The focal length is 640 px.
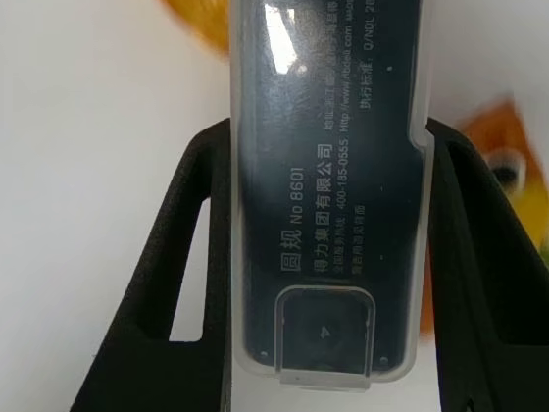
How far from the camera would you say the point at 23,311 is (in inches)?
11.00

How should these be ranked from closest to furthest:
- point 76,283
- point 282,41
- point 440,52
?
point 282,41, point 76,283, point 440,52

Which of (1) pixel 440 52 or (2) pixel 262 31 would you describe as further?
(1) pixel 440 52

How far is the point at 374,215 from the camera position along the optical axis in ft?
0.364

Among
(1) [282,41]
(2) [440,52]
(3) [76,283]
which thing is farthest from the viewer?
(2) [440,52]

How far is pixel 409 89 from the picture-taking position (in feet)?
0.338

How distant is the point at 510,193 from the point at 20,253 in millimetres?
214

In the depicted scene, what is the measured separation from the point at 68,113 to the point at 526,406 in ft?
0.868

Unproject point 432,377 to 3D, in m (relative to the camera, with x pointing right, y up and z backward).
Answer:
(0.076, -0.082, -0.311)

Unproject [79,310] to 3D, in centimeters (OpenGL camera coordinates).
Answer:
(-8.6, -4.6, -28.3)

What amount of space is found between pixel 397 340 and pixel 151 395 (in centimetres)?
6.1

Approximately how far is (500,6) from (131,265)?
0.230 meters

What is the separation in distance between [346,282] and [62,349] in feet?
0.660

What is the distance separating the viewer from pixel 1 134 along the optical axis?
0.288m

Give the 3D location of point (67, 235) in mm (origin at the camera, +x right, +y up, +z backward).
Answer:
(-93, -13, -285)

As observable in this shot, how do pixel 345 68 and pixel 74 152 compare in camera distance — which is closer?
pixel 345 68

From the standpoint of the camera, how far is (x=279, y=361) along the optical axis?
123 millimetres

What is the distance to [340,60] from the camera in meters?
0.102

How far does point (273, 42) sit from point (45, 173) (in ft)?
0.701

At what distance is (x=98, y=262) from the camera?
286 millimetres

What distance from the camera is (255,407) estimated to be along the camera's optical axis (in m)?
0.294

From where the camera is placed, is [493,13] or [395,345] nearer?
[395,345]

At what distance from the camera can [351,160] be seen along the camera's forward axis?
108 millimetres
